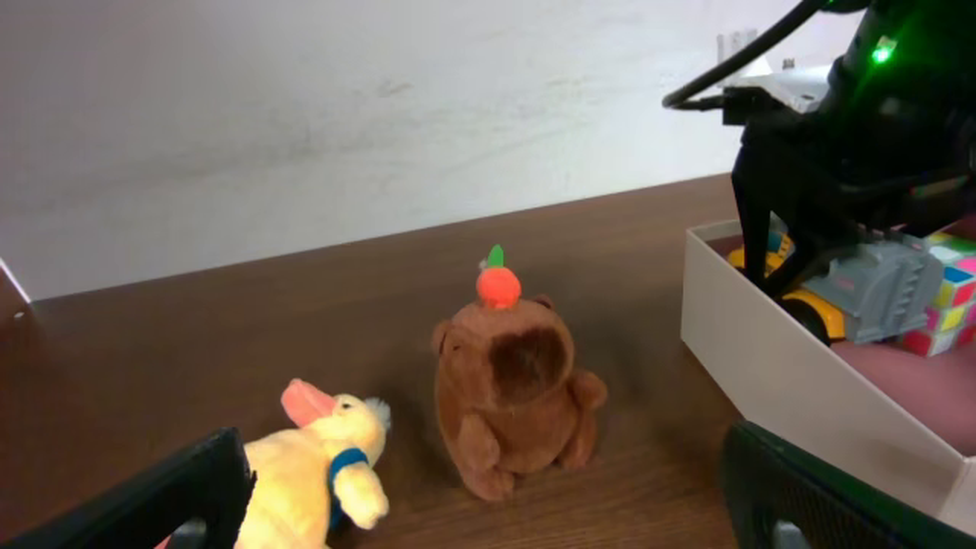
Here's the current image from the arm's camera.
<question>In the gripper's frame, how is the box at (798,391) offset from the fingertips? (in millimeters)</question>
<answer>156 mm right, 88 mm down, 125 mm forward.</answer>
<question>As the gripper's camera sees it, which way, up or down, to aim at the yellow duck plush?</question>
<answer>Down.</answer>
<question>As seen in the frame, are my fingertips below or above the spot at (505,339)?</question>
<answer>Below.</answer>
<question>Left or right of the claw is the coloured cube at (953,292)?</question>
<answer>Right.</answer>
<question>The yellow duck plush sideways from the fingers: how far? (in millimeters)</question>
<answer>93 mm left.</answer>
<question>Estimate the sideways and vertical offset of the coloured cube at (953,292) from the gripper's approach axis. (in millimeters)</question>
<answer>277 mm right, 64 mm down.</answer>
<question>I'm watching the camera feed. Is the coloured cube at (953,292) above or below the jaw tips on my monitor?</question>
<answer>Above.</answer>
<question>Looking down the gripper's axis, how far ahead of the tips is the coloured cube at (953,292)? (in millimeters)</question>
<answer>Around 188 mm.</answer>
